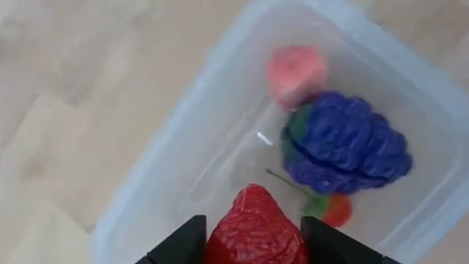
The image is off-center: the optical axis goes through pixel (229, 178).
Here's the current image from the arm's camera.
Estimate where the tupperware is relative to the camera in 3D, returning x, y, z in inches with axes x right, y down, z forward.
(-0.5, -0.8, 7.6)
